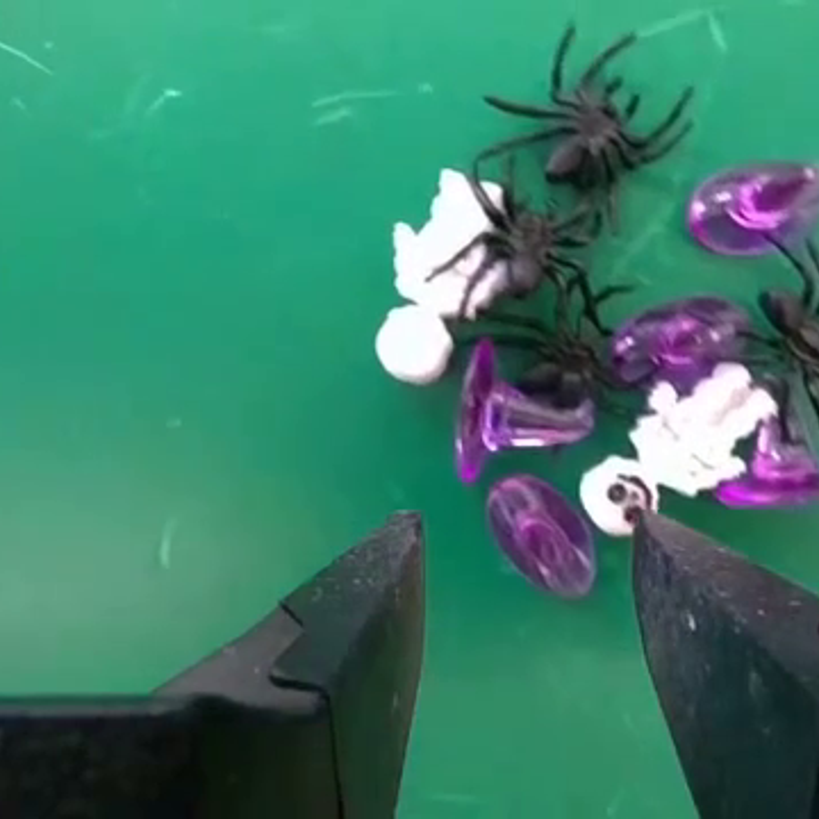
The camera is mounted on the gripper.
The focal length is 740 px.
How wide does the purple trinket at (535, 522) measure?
1.4cm
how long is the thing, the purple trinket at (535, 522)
2.5cm
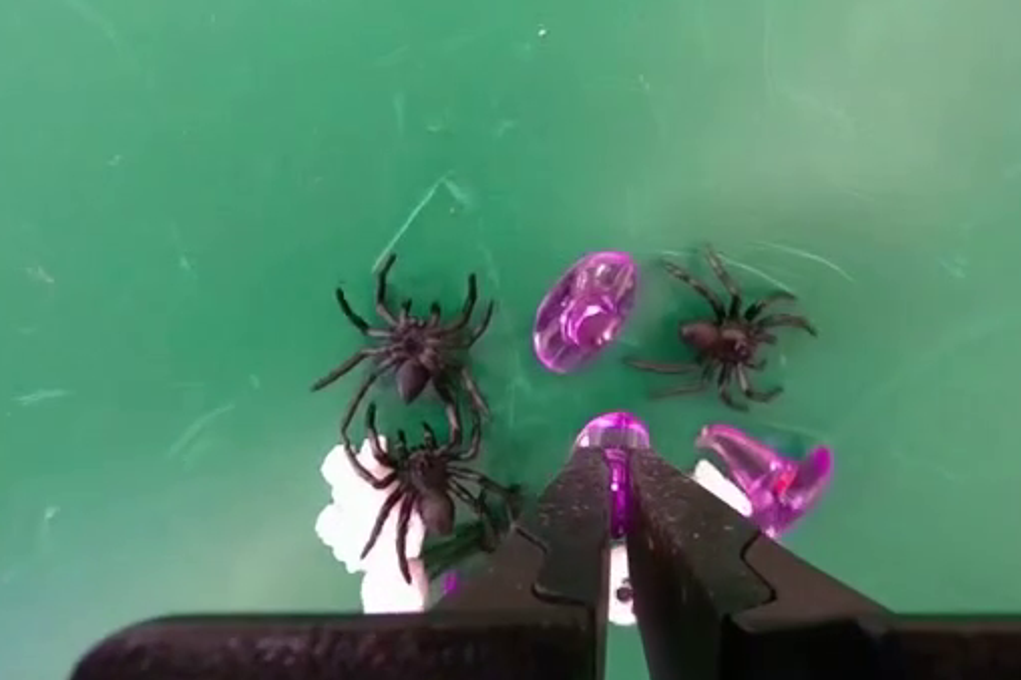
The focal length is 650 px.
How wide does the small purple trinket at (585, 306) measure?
1.4cm
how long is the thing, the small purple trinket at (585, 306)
2.5cm
